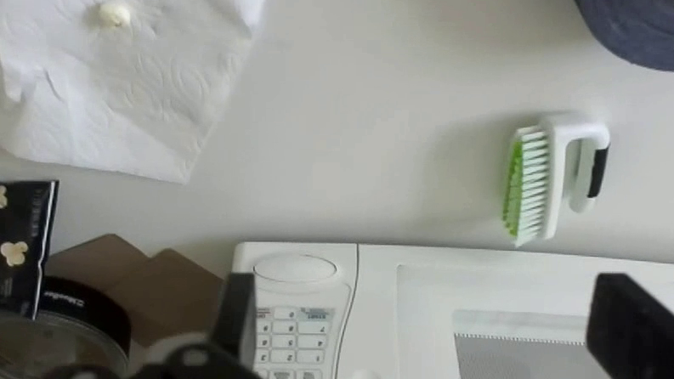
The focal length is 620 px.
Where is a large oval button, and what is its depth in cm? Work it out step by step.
Location: (289, 267)
Opposite edges: (254, 268), (336, 268)
Size in the image = 336 - 254 = 82 px
Actual size ≈ 6.3 cm
Depth = focal length · actual size / size in the image = 620 · 6.3 / 82 = 47.6 cm
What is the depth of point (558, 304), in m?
0.481
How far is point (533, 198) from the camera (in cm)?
43.7
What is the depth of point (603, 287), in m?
0.156
